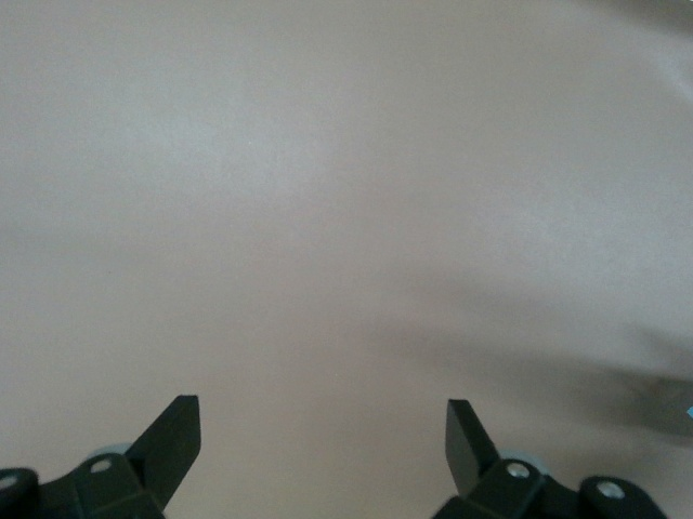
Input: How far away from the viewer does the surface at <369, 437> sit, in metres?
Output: Approx. 0.62 m.
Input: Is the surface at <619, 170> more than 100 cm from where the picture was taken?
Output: No.
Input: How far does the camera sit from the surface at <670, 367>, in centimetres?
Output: Approx. 60 cm.
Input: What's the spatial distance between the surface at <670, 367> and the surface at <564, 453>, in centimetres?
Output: Approx. 20 cm.
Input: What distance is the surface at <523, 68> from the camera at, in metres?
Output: Approx. 0.56 m.
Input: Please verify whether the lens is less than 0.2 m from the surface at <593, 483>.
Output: Yes.
